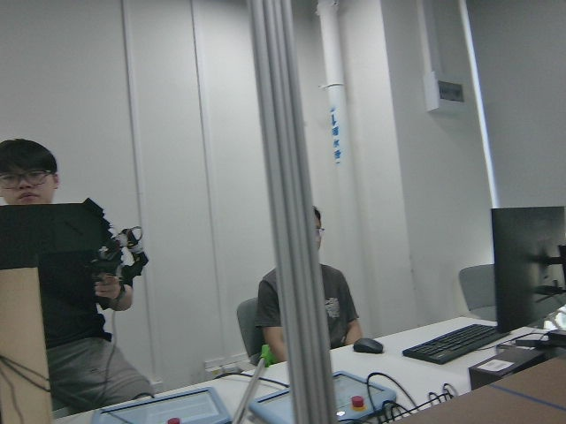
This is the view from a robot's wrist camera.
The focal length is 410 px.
> What's the depth of the surface at x=438, y=151 in this frame?
About 2.67 m.
> Tell me how far it is between the surface at x=115, y=113 and the surface at x=428, y=43.
About 2.04 m.
> How far away from the viewer does the surface at x=428, y=43 sit?
About 2.71 m.
> What's the depth to the surface at x=434, y=147?
About 2.66 m.
> does the surface at x=115, y=113 exceed 5 m in distance from the camera
No.
> Looking at this photo, what's the depth of the surface at x=372, y=206?
About 2.67 m.
